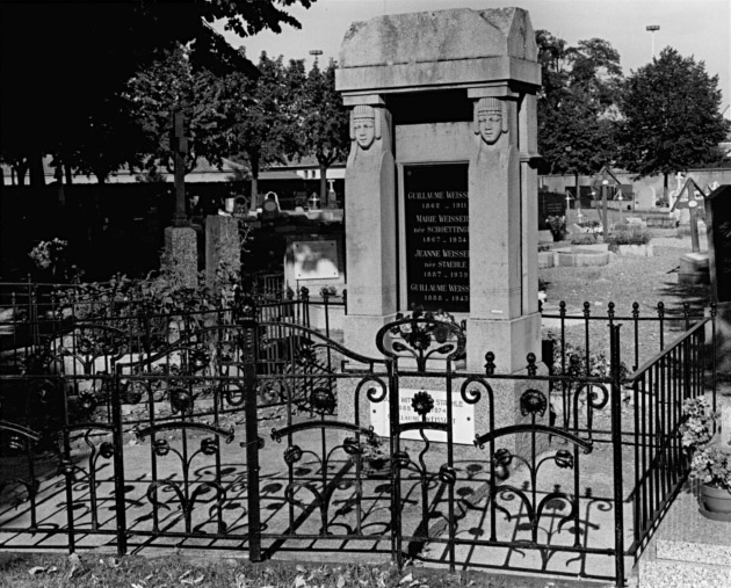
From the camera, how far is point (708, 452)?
5160mm

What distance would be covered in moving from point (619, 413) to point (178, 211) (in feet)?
45.1

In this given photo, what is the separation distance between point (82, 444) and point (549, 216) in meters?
28.7

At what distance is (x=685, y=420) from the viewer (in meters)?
5.88

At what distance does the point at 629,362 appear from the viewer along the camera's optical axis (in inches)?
447

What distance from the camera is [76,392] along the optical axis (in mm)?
10050

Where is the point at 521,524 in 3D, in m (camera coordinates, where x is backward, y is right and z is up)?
(-5.97, 0.96, -1.42)

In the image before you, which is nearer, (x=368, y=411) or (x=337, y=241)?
(x=368, y=411)

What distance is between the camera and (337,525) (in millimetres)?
5887

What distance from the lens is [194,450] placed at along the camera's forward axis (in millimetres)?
7916

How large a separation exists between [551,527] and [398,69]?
3755mm

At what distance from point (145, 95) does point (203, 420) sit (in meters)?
32.4

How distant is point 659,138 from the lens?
58.1m

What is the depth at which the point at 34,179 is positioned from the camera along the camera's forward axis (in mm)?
32134

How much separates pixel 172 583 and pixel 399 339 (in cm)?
364

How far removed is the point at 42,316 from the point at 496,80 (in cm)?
955

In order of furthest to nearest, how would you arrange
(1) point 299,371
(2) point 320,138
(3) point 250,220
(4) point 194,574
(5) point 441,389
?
(2) point 320,138
(3) point 250,220
(1) point 299,371
(5) point 441,389
(4) point 194,574

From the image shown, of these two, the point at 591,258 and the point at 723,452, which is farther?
the point at 591,258

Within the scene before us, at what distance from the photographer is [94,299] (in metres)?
12.1

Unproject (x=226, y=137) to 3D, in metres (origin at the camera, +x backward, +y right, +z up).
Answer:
(-46.36, -6.63, 7.49)

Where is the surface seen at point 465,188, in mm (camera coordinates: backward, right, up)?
(-7876, 815, 857)

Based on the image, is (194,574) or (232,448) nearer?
(194,574)

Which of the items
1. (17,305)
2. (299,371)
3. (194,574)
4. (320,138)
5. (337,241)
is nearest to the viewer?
(194,574)
